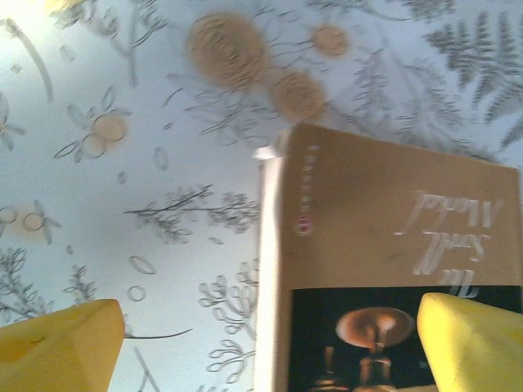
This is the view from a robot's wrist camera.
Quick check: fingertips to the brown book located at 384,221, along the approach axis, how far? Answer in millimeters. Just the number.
51
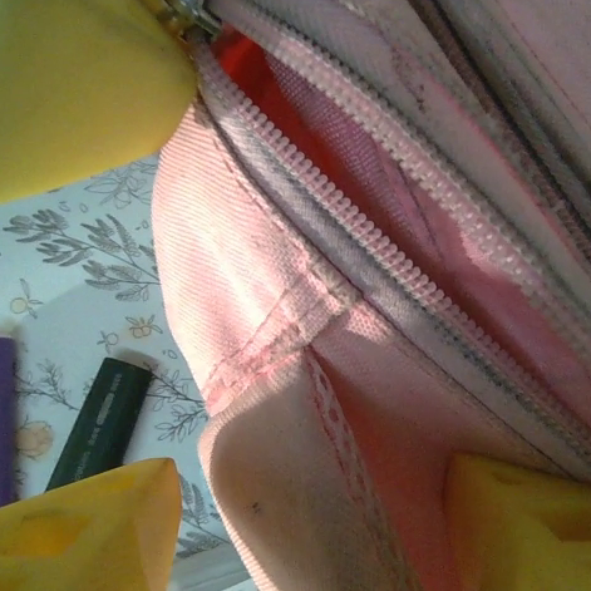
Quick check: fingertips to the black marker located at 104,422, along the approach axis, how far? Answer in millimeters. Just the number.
101
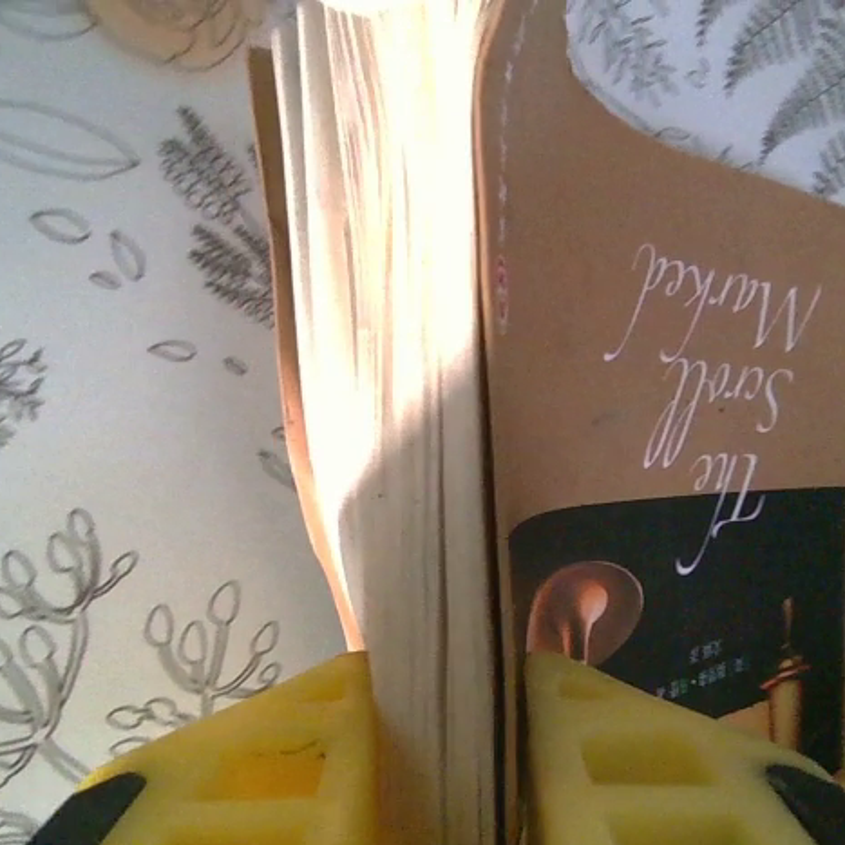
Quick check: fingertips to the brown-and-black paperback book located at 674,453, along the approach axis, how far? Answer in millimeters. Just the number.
42
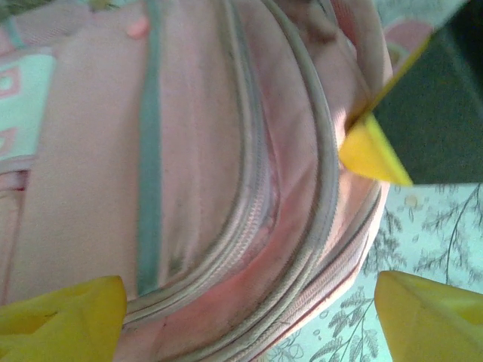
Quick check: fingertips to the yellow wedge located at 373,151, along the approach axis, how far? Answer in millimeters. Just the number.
45
